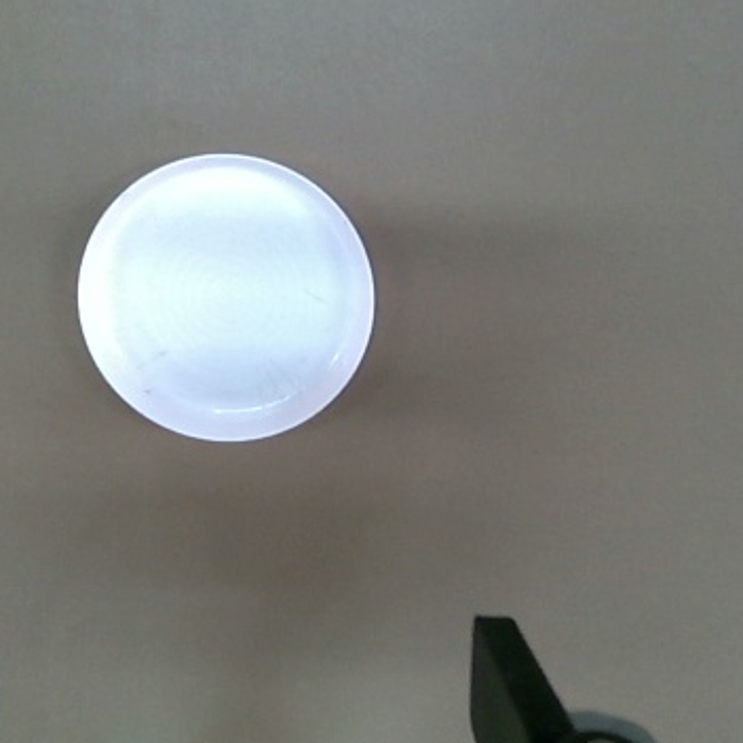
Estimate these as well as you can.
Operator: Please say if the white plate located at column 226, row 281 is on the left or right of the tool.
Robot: left
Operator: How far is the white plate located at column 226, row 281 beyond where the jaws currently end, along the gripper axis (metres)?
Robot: 0.365m
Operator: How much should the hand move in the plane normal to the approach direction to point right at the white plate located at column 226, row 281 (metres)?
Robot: 0.029m to the left, then 0.054m up
